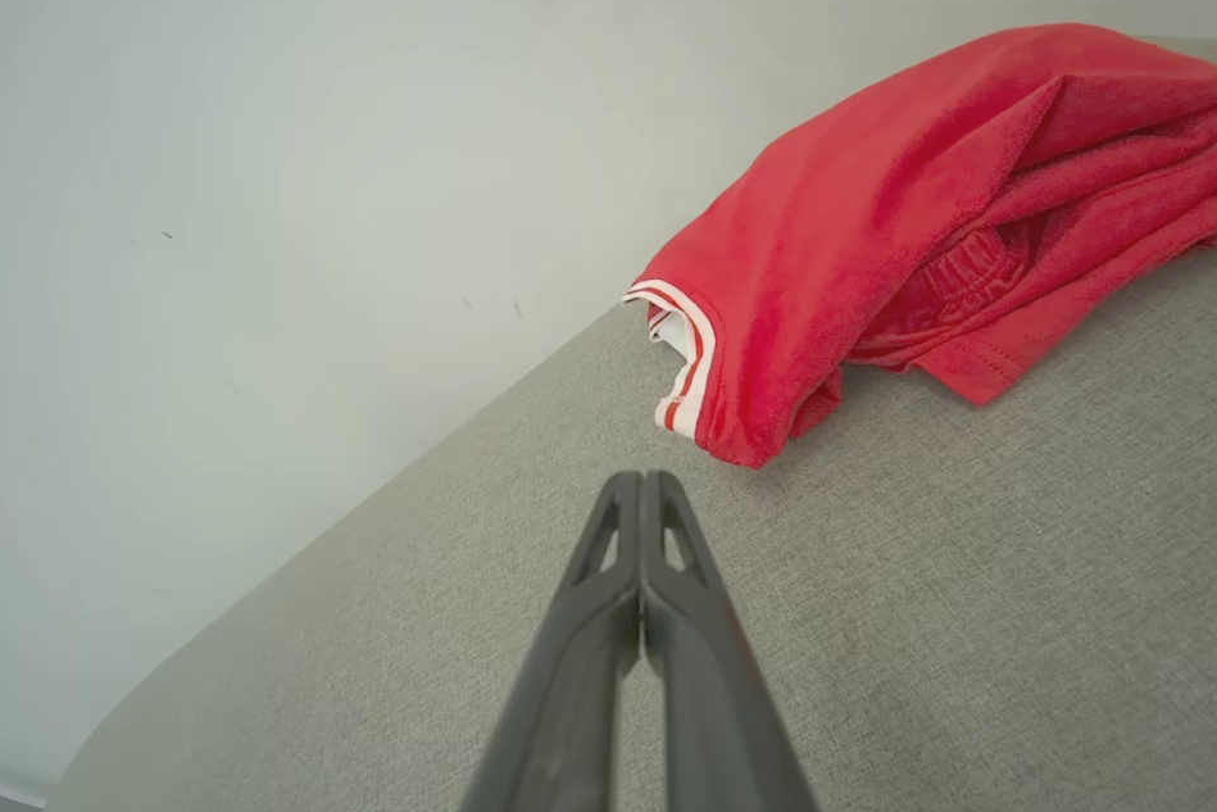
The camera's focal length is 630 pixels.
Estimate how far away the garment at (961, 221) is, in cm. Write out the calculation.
Actual size ≈ 21.1 cm
Endpoints: (658, 409), (1216, 65)
Apparent size = √((1216 − 658)² + (409 − 65)²) = 656 px
Distance = focal length × actual size / apparent size = 630 × 21.1 / 656 = 20.3 cm
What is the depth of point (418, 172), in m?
0.53
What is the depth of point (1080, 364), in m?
0.20
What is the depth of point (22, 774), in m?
0.82
